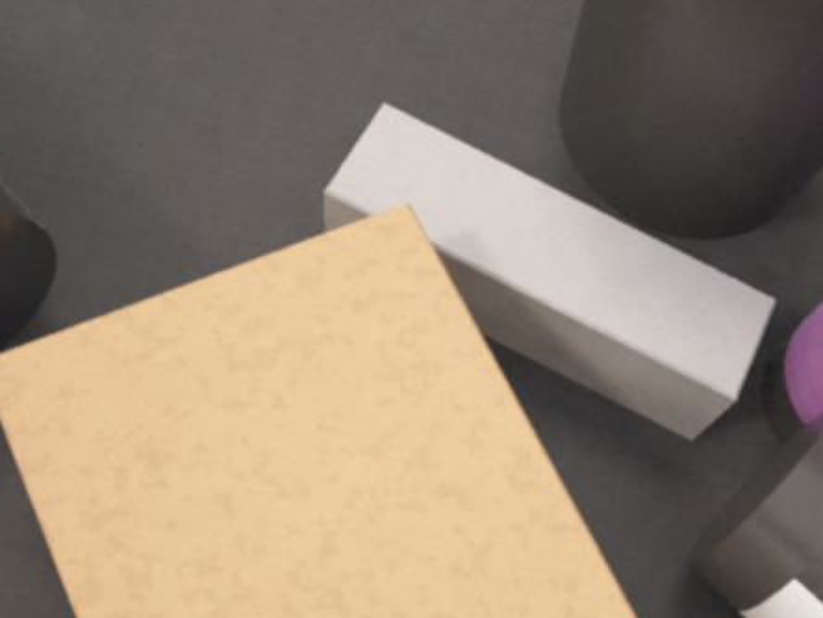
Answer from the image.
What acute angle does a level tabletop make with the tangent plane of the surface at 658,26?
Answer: 88°
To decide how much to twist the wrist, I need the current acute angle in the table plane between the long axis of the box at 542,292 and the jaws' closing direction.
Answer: 26°
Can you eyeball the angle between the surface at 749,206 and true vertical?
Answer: 3°
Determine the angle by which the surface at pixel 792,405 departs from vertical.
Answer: 1°
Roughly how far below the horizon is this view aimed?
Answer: 65°
